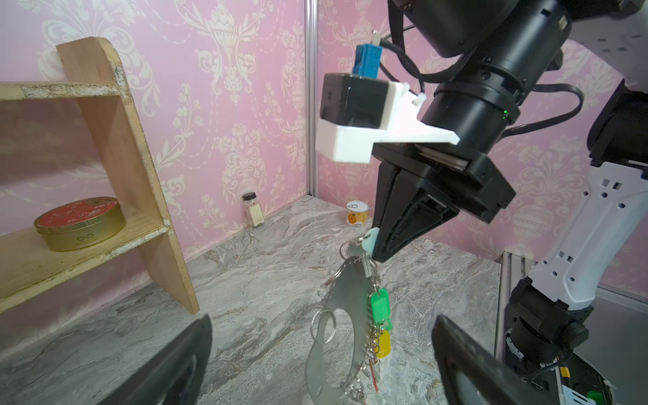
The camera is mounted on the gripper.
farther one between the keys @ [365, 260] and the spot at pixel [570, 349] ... the spot at pixel [570, 349]
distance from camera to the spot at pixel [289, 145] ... 89.2 centimeters
